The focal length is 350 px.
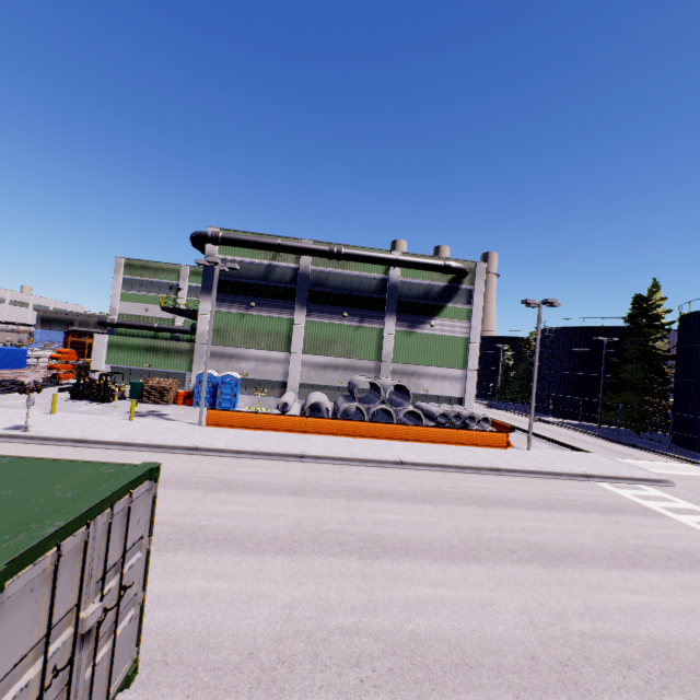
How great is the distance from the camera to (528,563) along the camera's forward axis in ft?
31.3

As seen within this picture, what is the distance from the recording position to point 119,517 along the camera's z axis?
3.40 m

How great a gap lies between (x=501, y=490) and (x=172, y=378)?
26.3 metres

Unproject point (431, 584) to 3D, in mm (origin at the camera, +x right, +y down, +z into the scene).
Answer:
(1908, 5493, 8195)

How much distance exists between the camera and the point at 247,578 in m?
7.80

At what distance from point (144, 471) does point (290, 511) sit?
8.48 m

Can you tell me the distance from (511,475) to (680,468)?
49.2 ft

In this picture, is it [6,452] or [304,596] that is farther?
[6,452]

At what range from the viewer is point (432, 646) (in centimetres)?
637

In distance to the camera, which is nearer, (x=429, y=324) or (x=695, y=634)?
(x=695, y=634)

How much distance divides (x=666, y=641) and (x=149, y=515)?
33.0ft

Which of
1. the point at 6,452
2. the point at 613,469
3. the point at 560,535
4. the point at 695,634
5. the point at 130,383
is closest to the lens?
the point at 695,634

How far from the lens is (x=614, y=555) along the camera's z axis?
10492 millimetres

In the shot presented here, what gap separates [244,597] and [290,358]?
23793 millimetres

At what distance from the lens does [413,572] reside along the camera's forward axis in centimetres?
861

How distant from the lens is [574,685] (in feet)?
19.2

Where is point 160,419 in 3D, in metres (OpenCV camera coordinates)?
(-12.11, 4.43, 22.33)

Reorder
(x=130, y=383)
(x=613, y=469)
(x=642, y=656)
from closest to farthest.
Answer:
(x=642, y=656), (x=613, y=469), (x=130, y=383)

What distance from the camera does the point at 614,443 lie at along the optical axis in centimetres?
3080

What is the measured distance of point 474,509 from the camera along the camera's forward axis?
12969 mm

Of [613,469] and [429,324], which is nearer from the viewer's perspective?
[613,469]

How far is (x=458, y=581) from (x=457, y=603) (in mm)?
843

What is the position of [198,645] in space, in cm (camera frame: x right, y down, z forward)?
(-256, 500, 591)
